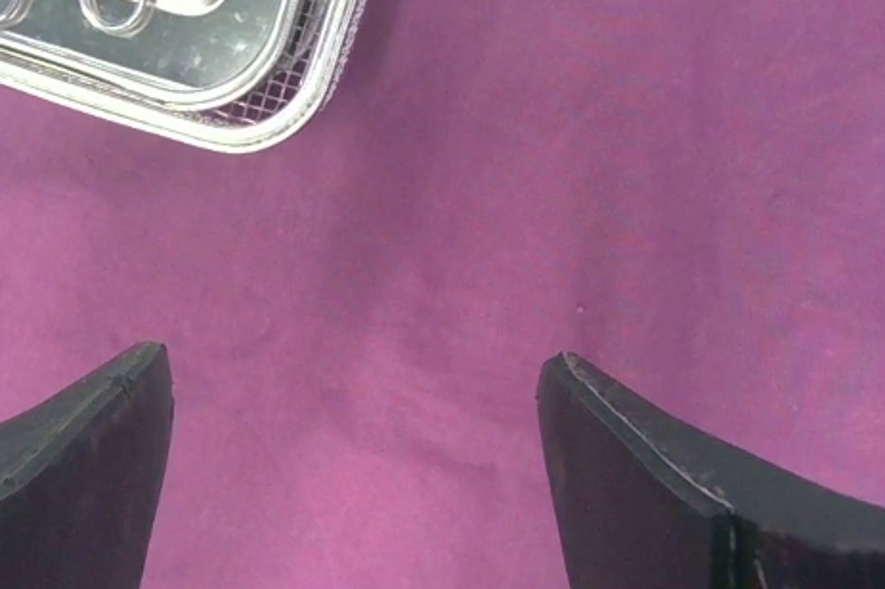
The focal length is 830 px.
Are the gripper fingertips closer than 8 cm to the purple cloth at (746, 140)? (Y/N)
N
